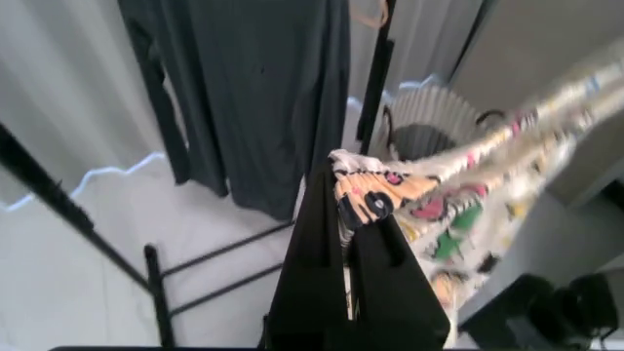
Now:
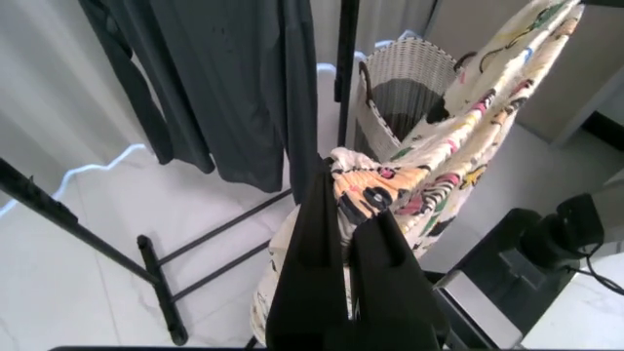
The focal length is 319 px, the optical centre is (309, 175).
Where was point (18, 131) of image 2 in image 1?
[51, 129]
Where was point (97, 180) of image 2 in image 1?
[115, 184]
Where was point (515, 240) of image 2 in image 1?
[524, 308]
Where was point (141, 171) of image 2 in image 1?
[158, 180]
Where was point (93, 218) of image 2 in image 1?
[105, 222]
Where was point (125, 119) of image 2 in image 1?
[151, 129]
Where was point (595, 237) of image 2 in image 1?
[609, 321]
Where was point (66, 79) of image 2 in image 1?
[104, 86]
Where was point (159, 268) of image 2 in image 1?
[161, 280]
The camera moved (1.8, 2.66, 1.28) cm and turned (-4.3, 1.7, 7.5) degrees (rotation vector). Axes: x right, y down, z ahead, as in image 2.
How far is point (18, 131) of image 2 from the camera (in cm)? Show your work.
Same point in image 1: (51, 129)
Lens distortion: small
With the camera's turn undone = (51, 129) rotated by (4.3, -1.7, -7.5) degrees = (27, 139)
Shift in x = 27 − 18 = 9 px, too small to triangulate
Depth ≈ 106.8 cm
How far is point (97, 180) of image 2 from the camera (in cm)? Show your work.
Same point in image 1: (115, 184)
Lens distortion: small
With the camera's turn undone = (115, 184) rotated by (4.3, -1.7, -7.5) degrees = (104, 186)
Shift in x = 104 − 97 = 7 px, too small to triangulate
Depth ≈ 128.3 cm
